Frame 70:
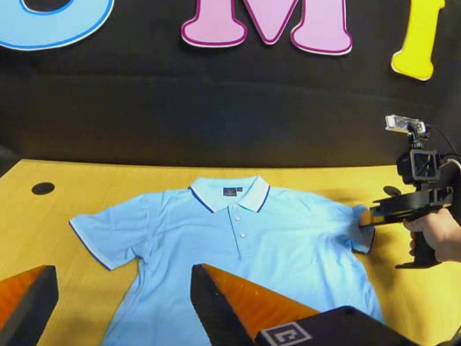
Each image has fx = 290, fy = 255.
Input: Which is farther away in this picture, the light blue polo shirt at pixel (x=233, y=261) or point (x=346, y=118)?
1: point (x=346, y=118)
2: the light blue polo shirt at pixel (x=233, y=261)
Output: 1
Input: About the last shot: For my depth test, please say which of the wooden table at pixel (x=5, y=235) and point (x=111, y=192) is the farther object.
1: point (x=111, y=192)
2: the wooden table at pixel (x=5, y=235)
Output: 1
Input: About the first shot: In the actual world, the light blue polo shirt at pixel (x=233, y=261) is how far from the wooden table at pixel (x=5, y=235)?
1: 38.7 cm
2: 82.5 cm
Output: 1
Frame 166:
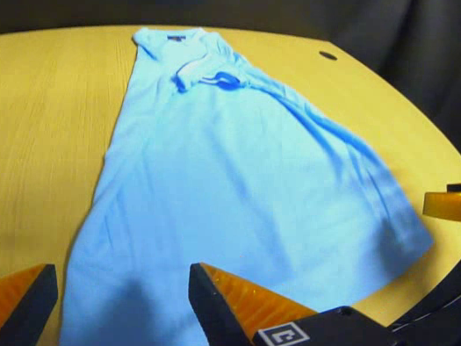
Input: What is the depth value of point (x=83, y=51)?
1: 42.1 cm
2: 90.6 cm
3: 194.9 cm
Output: 1
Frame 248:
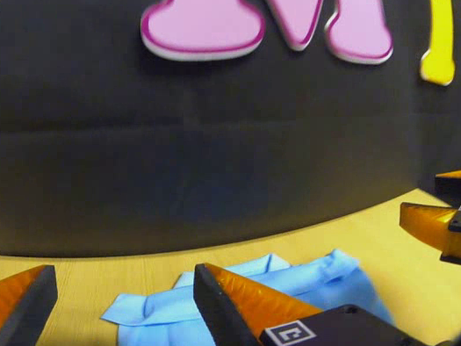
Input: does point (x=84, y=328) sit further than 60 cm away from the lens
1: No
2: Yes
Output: 1
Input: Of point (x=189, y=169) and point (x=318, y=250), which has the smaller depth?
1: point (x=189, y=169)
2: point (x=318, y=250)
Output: 1
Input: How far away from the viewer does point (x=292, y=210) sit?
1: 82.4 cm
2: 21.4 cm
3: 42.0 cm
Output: 3
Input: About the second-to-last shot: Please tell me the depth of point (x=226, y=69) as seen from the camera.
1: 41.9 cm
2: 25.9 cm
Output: 1
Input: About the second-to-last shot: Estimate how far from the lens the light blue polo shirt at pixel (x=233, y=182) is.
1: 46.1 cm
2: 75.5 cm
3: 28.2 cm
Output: 3
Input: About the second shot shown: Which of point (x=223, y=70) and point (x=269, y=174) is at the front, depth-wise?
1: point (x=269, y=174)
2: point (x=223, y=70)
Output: 1
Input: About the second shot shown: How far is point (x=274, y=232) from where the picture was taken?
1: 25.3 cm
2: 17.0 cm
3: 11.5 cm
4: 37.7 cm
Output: 1
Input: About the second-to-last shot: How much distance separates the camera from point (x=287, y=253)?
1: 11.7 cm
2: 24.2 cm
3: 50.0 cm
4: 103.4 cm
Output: 2
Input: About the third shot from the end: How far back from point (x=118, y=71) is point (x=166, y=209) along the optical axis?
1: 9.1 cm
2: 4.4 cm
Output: 1
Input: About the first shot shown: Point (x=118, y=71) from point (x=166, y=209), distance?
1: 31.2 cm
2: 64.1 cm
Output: 1
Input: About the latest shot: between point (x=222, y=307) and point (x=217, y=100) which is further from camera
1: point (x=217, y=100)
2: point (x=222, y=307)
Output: 1
